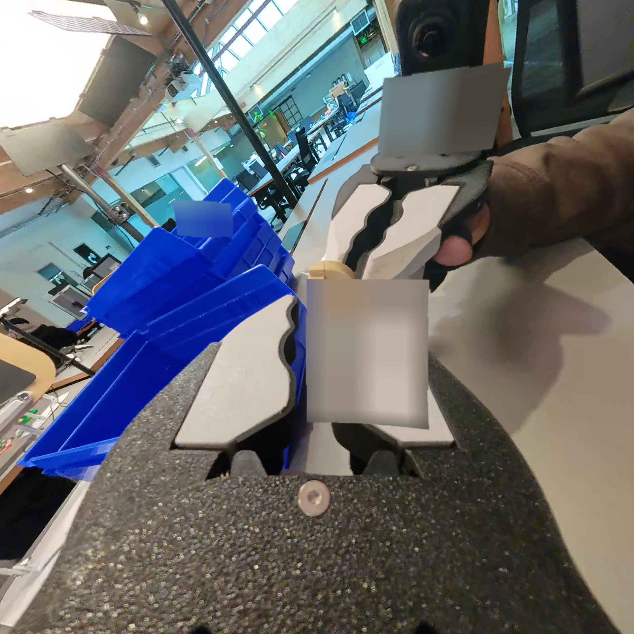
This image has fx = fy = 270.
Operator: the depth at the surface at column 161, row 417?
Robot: 69 millimeters
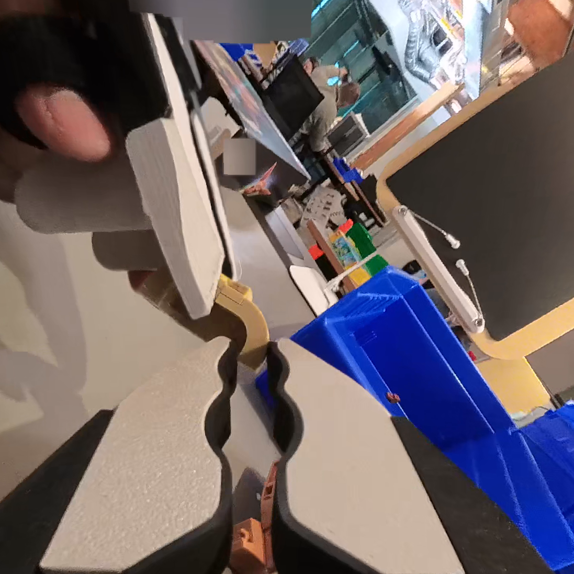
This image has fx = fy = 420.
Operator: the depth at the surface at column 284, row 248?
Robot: 658 millimeters
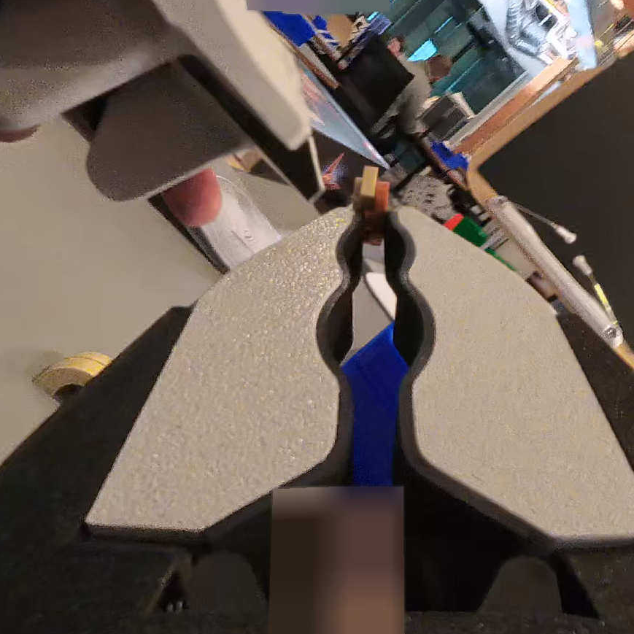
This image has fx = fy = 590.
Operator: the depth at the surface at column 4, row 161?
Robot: 301 millimeters
